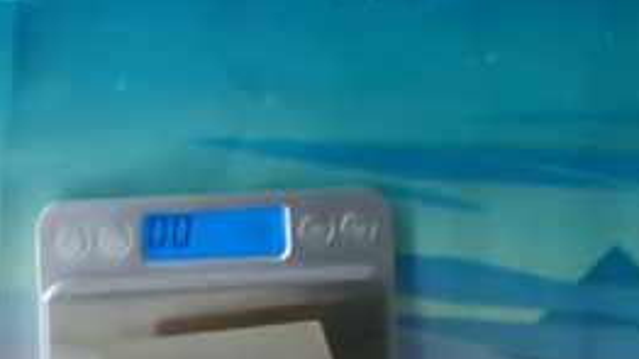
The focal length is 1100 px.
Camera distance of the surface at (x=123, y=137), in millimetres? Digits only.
329
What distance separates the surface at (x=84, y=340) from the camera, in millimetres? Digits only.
321
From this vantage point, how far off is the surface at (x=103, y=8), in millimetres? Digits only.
326
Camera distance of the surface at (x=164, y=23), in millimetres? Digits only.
328
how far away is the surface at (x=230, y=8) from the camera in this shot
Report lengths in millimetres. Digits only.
330
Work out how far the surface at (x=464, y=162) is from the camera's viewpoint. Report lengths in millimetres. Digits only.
339
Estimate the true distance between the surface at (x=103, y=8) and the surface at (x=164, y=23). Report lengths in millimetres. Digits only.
19
